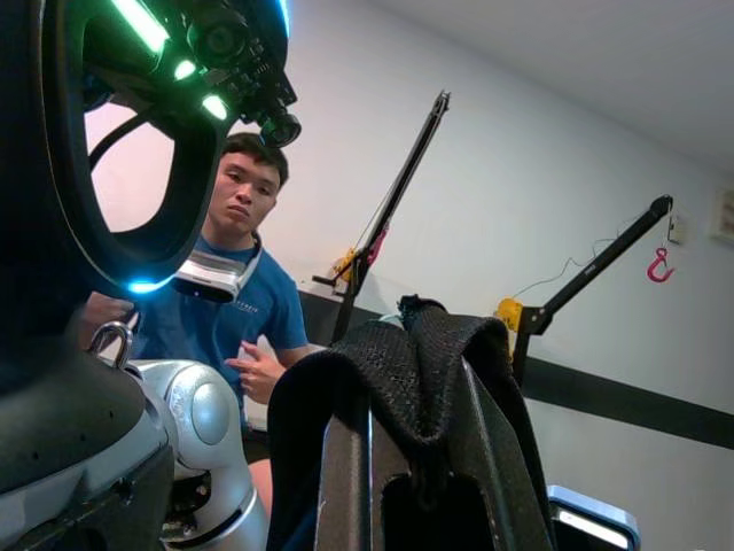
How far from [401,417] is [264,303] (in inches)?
45.08

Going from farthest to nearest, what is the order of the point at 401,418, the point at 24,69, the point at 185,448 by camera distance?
1. the point at 185,448
2. the point at 24,69
3. the point at 401,418

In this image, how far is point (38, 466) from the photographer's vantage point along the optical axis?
0.541ft

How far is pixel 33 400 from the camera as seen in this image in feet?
0.571

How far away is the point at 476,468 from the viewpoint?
0.066 meters

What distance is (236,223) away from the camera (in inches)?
41.10

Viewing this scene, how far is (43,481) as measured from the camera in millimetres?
165

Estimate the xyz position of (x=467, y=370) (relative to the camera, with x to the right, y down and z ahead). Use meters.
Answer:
(0.018, 0.017, 0.082)

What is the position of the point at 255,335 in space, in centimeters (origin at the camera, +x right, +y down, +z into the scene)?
(-28.8, 16.1, 119.0)

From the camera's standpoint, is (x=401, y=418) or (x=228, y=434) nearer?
(x=401, y=418)

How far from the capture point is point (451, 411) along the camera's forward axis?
0.240 ft

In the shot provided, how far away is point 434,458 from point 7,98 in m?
0.174

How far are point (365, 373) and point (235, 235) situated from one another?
1046 millimetres

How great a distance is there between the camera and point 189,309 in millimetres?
1128

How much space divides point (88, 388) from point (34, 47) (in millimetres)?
130

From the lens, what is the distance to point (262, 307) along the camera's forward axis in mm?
1178

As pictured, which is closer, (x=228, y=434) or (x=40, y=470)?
(x=40, y=470)

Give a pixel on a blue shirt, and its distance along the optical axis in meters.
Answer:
(224, 321), 1.146 meters
